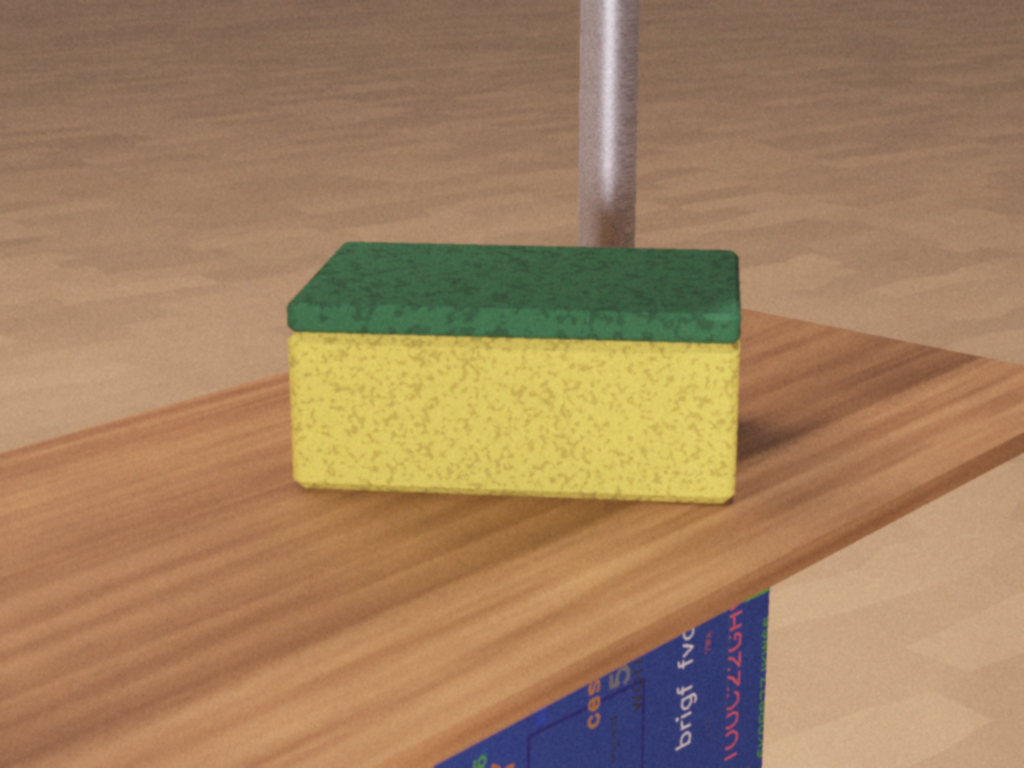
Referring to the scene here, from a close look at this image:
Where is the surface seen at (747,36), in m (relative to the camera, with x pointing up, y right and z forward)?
(0.661, 0.448, 3.440)

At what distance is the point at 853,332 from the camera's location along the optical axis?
1.584 feet

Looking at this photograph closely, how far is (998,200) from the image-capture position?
75.36 inches

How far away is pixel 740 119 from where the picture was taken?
2.453m

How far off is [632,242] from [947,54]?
2.778 metres

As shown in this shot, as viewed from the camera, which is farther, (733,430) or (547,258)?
(547,258)

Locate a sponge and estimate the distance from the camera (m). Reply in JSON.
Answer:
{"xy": [518, 371], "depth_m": 0.355}

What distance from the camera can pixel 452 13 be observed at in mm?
3882

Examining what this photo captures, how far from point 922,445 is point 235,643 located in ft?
0.551

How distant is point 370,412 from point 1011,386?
6.56 inches

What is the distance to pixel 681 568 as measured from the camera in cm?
32.9

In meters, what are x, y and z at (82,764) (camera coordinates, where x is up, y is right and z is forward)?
(-0.055, -0.062, 0.260)

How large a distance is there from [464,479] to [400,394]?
0.022 metres

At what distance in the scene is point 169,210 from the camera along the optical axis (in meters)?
1.871

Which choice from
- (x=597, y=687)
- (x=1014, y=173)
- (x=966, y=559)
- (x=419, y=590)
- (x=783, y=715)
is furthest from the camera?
(x=1014, y=173)

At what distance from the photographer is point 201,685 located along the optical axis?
0.284 m

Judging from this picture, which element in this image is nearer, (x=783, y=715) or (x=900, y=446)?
(x=900, y=446)

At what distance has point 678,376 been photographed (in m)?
0.351
